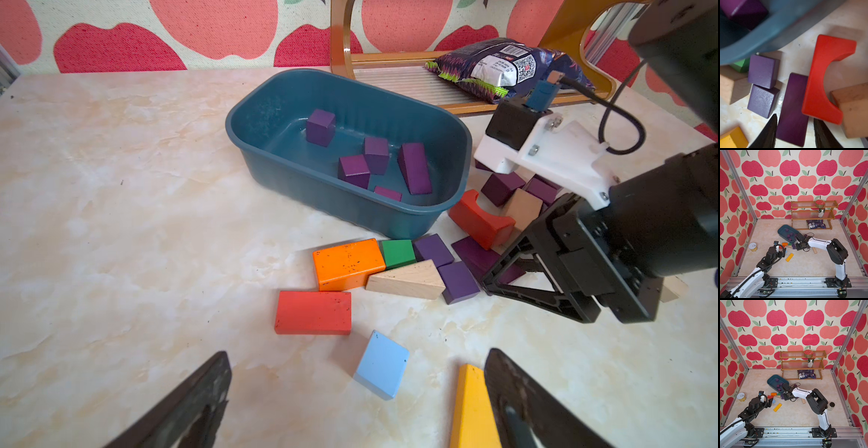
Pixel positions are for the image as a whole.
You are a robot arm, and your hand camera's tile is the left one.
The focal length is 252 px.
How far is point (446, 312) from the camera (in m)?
0.227
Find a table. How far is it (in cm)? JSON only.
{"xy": [117, 194], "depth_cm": 26.5}
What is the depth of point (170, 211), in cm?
25.8
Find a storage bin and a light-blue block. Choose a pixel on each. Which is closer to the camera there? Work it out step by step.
Storage bin: pixel (295, 186), depth ≈ 25.1 cm
Light-blue block: pixel (383, 364), depth ≈ 17.2 cm
Comparison: 17.2 < 25.1
Closer to the camera: light-blue block
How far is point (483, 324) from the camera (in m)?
0.224
